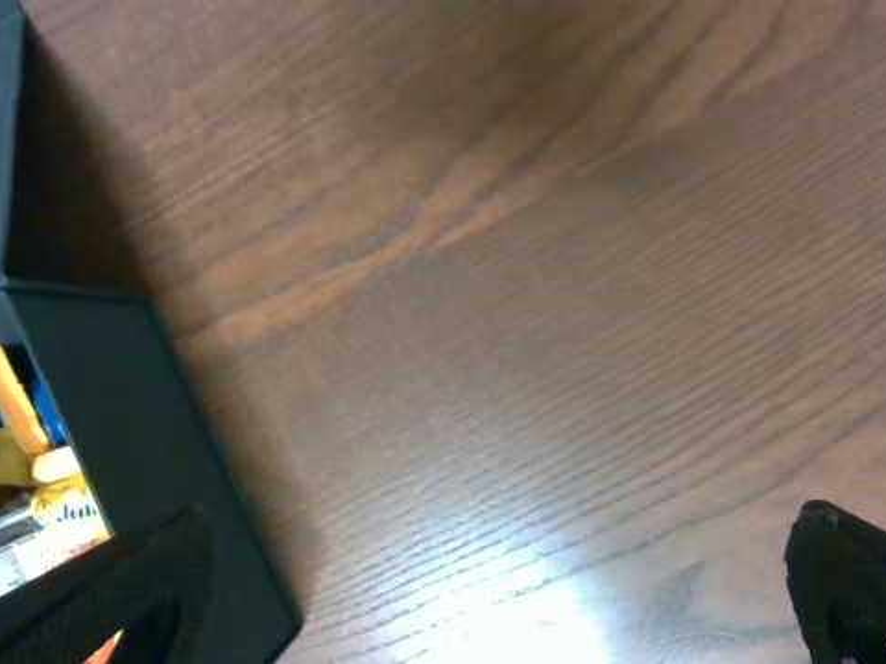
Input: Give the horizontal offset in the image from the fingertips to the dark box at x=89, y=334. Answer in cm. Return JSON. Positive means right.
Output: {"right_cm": -17.0}
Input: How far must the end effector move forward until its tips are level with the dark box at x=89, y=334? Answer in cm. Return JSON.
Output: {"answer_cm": 15.2}
